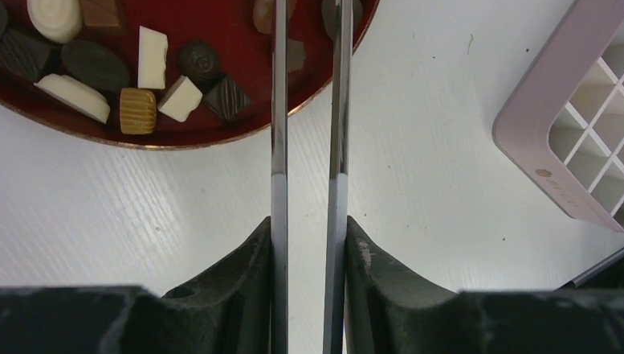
<question>How far into the scene is pixel 437,23, counting from the camera?</question>
<answer>29.1 cm</answer>
<question>How far into the scene is pixel 187,133, counting from the camera?</question>
<answer>23.9 cm</answer>
<question>How far into the scene is pixel 63,22, counting from the camera?</question>
<answer>20.1 cm</answer>
<question>How far into the scene is pixel 57,166, counting from the camera?</question>
<answer>22.9 cm</answer>
<question>How far into the scene is pixel 490,162, counting from the camera?</question>
<answer>33.8 cm</answer>
<question>How far into the scene is pixel 30,202, counting from the camera?</question>
<answer>22.9 cm</answer>
<question>Can you estimate how far pixel 63,22 is from pixel 437,23?</question>
<answer>26.9 cm</answer>
